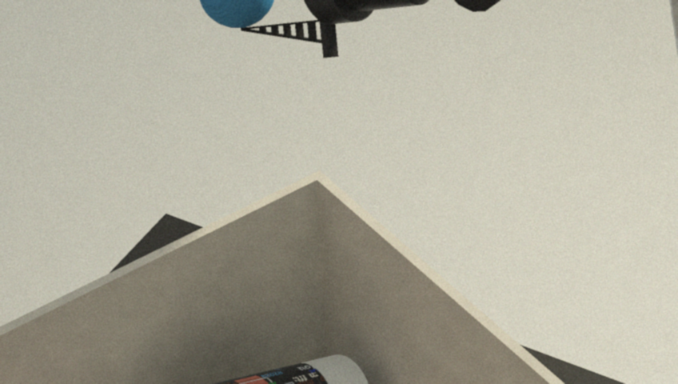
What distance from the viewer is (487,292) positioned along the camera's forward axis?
2981 millimetres

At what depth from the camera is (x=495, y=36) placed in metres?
3.499

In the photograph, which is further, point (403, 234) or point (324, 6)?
point (403, 234)

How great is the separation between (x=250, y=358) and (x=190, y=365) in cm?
6.6

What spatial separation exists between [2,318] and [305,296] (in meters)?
1.415

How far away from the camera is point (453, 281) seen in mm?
3003

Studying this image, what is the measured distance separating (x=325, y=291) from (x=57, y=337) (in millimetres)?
270

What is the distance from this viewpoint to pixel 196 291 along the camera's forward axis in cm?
156.0

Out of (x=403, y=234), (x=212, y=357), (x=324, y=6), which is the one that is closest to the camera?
(x=324, y=6)

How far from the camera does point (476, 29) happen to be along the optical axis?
11.543 ft

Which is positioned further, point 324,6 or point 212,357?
point 212,357

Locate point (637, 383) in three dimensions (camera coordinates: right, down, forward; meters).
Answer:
(0.447, 0.286, 2.822)

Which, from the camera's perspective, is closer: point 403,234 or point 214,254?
point 214,254

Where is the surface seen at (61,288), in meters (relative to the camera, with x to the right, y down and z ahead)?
(-0.444, 0.154, 3.017)

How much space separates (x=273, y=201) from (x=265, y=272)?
7.4cm

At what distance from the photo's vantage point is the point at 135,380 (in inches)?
61.90

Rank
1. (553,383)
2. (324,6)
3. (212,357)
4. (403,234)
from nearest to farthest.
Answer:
(553,383), (324,6), (212,357), (403,234)

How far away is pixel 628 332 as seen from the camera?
2905 millimetres

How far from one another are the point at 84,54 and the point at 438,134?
27.39 inches

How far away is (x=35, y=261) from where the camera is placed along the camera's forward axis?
10.066 ft

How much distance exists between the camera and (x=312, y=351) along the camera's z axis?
1699mm

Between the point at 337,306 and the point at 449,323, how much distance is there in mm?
184

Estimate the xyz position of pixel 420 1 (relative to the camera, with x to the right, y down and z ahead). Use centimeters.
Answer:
(6.5, -15.1, 149.1)
